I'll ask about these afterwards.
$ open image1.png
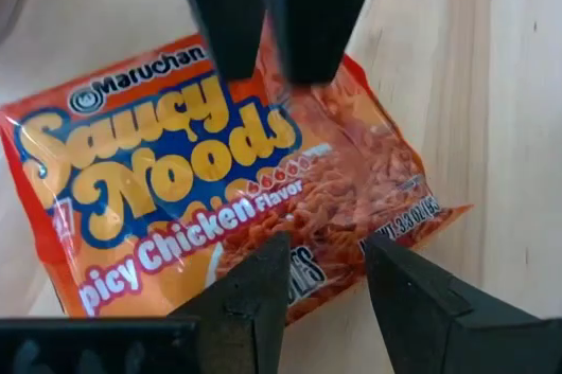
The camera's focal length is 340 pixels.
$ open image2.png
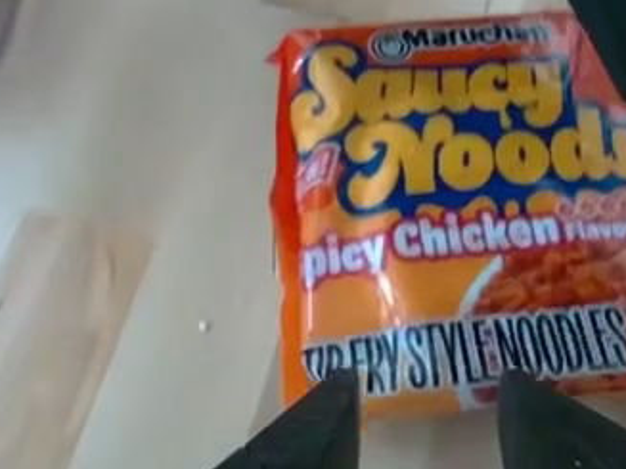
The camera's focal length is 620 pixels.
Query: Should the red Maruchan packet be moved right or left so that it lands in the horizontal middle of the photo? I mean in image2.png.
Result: left
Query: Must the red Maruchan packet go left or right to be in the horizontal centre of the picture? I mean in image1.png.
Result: right
